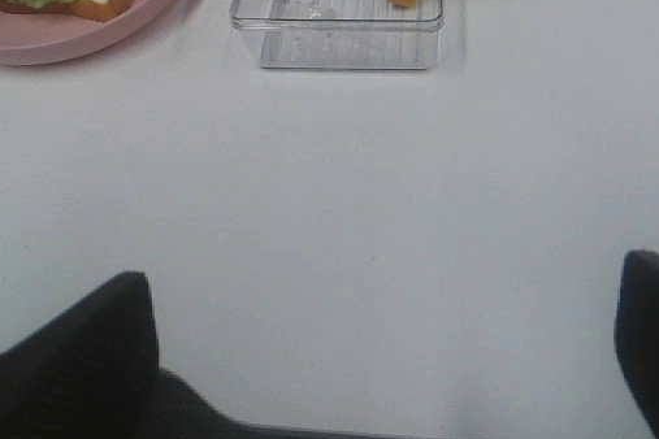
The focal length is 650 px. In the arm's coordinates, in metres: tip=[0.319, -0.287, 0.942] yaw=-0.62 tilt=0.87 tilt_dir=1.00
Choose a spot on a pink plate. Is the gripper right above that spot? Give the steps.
Pink plate: pixel (0, 38)
Going straight down, the gripper lands at: (393, 422)
Offset right in the image ≈ -0.266 m
Offset up in the image ≈ 0.252 m
Image right, in the arm's axes = (cos(yaw), sin(yaw)) = (cos(-0.62), sin(-0.62)) = (0.814, -0.581)
Image up, in the arm's axes = (-sin(yaw), cos(yaw)) = (0.581, 0.814)
Move = offset right * image right + offset up * image up = -0.266 * (0.814, -0.581) + 0.252 * (0.581, 0.814) = (-0.070, 0.360) m
Target = tip + move = (0.319, -0.287) + (-0.070, 0.360) = (0.249, 0.073) m
Length of the move = sqrt((-0.070)^2 + 0.360^2) = 0.367 m
Lined up (within 0.02 m)? 0.367 >= 0.02, so no
